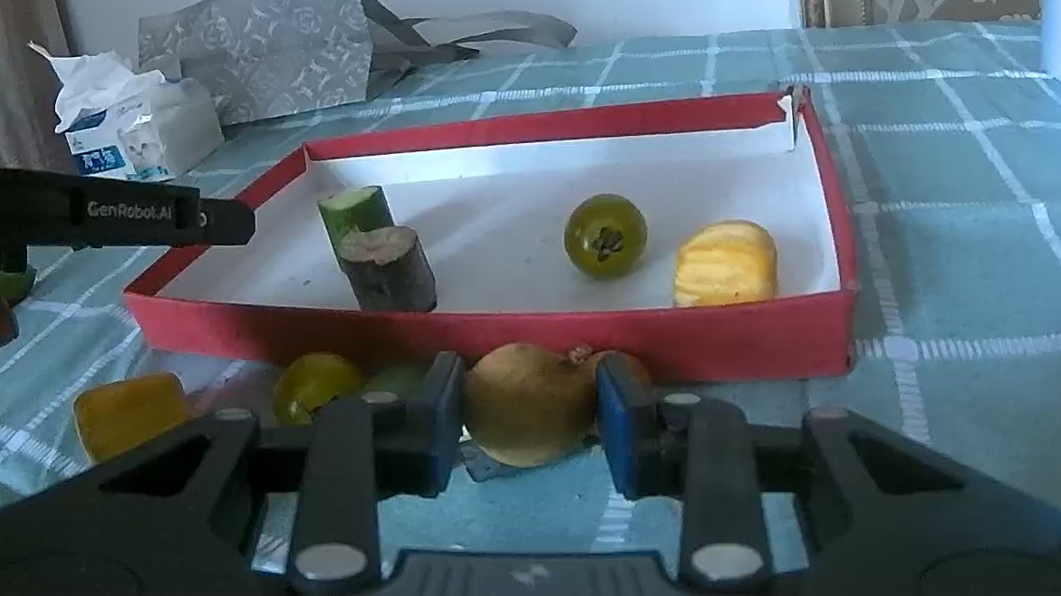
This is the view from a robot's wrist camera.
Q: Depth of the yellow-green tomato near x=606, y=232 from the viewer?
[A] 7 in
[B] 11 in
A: B
